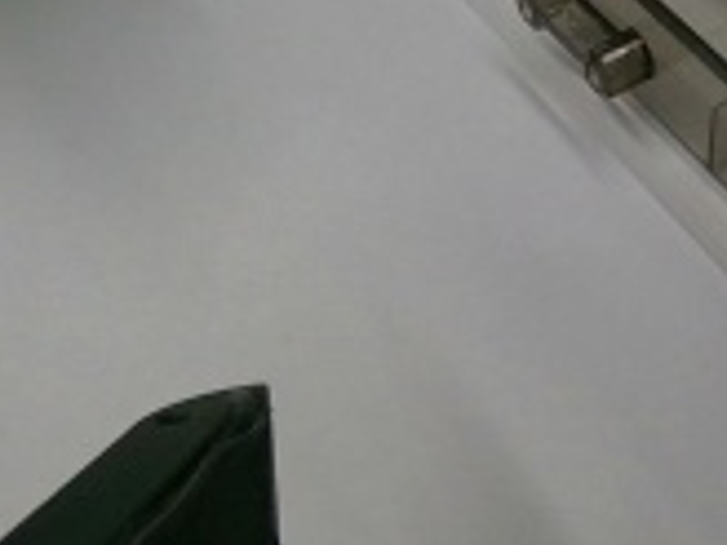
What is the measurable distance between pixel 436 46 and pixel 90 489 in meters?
0.168

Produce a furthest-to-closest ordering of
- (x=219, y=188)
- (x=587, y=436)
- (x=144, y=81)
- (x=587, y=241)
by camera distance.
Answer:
(x=144, y=81), (x=219, y=188), (x=587, y=241), (x=587, y=436)

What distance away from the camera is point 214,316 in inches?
7.64

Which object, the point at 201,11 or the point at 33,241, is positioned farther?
the point at 201,11

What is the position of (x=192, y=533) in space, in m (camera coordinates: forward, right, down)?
(0.077, -0.013, 0.020)

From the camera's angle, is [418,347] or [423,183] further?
[423,183]

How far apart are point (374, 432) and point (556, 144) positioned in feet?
0.240

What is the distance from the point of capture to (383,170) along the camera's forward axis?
0.207m

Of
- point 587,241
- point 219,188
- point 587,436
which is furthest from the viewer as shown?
point 219,188

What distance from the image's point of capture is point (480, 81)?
8.49 inches

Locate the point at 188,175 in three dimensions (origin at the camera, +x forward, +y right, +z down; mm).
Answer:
(219, -36, -20)

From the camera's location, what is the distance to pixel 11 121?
0.241 metres

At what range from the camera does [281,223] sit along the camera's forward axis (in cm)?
20.4

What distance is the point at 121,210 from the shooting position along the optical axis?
0.710 feet

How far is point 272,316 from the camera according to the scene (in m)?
0.191

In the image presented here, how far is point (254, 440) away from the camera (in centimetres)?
8.9

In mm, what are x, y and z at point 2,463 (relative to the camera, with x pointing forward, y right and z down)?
(186, -64, 35)

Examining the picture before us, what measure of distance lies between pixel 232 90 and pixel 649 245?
4.07 inches

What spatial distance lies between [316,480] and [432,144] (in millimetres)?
78

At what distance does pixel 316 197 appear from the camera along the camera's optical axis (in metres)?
0.207

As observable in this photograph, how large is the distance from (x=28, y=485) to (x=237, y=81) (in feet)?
0.329

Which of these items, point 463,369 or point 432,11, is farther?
point 432,11

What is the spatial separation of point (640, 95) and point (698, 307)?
0.052m
